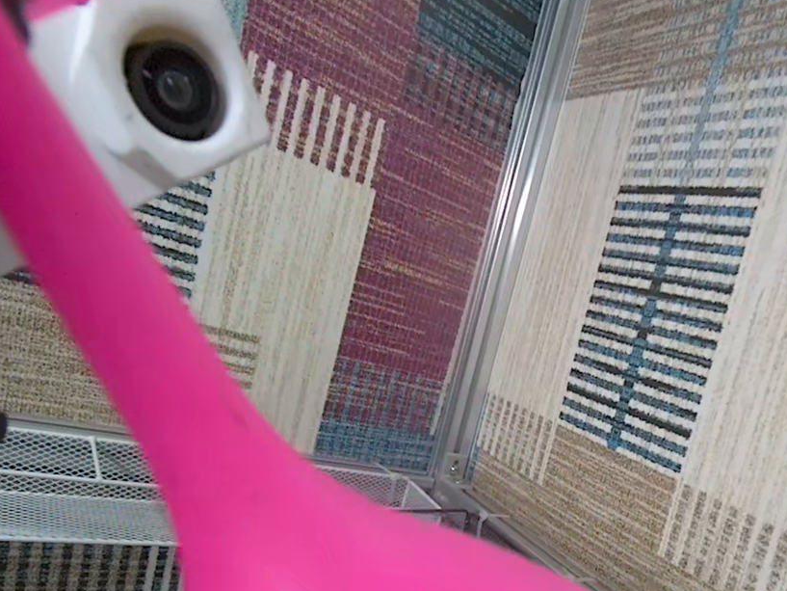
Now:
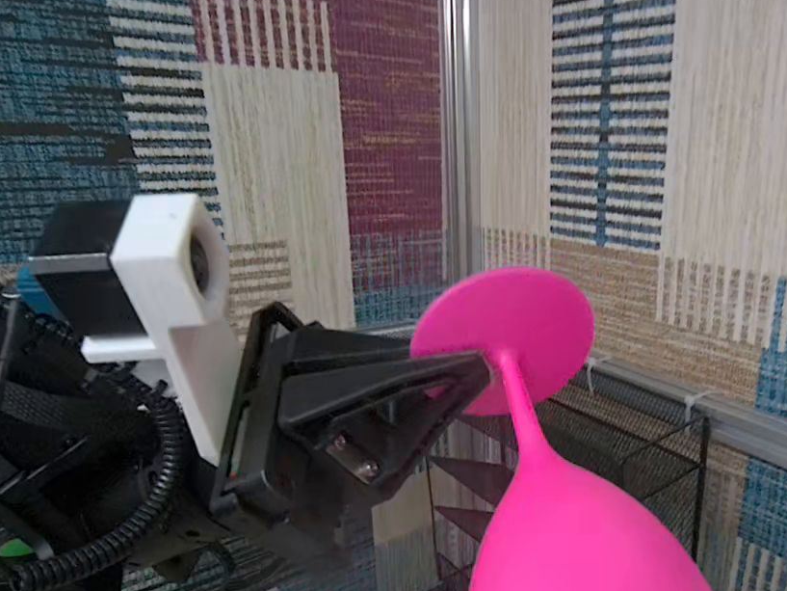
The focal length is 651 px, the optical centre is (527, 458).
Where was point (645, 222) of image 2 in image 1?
[670, 437]
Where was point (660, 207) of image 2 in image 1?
[690, 426]
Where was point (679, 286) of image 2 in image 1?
[694, 523]
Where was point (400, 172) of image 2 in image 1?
[414, 308]
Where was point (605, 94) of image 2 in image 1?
[654, 291]
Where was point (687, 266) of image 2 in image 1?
[708, 502]
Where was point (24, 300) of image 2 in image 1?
moved
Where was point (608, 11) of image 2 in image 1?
[676, 209]
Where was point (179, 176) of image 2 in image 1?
[158, 231]
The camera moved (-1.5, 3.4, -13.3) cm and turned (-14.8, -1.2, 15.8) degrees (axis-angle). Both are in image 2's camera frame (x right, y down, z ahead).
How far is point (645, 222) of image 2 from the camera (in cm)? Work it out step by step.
In image 1: (670, 437)
Lens distortion: small, but non-square pixels can throw off triangulation
Estimated depth ~ 64.5 cm
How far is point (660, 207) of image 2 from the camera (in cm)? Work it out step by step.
In image 1: (690, 426)
Lens distortion: small, but non-square pixels can throw off triangulation
Estimated depth ~ 62.8 cm
